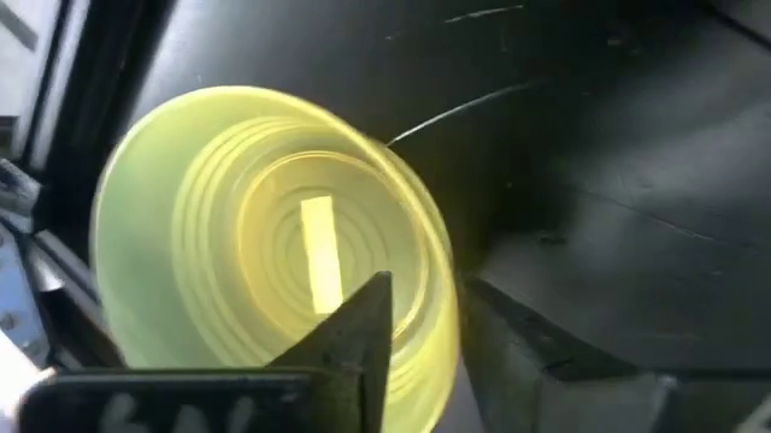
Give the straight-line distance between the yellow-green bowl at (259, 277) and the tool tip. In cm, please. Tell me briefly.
Close to 7 cm.

